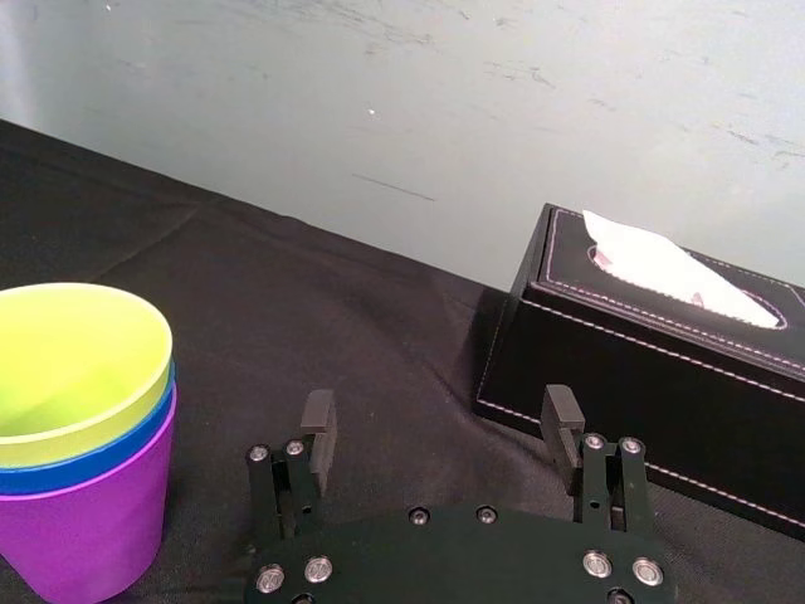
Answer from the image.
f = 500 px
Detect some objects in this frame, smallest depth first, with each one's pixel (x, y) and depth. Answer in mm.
1. purple plastic cup: [86, 542], 145 mm
2. yellow plastic cup: [82, 365], 171 mm
3. black leather tissue box: [716, 402], 245 mm
4. white tissue: [647, 259], 277 mm

